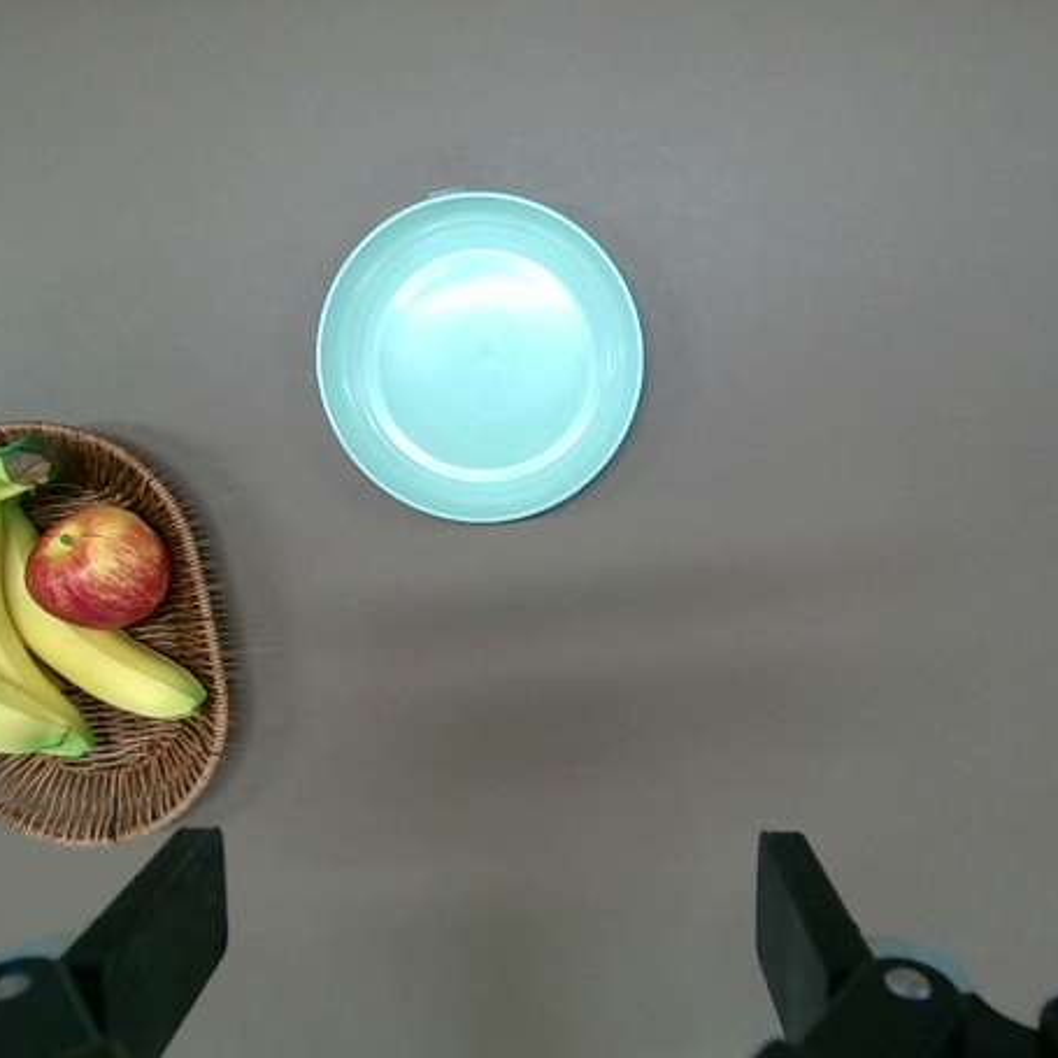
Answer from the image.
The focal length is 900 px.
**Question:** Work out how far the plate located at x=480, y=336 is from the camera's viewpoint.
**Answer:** approximately 0.561 m

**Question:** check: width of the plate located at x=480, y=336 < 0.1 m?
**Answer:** no

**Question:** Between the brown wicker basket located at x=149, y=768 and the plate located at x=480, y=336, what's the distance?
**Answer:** approximately 0.362 m

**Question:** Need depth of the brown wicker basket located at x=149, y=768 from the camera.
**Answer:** approximately 0.601 m

